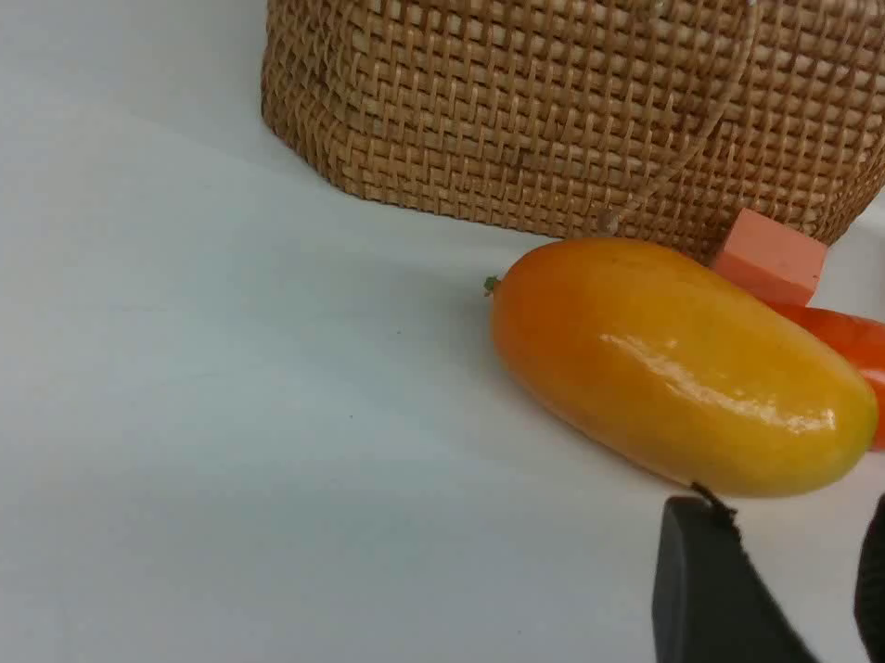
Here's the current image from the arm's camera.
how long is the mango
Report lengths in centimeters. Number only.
11.3
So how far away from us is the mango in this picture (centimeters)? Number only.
22.8
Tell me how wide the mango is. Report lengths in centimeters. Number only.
6.0
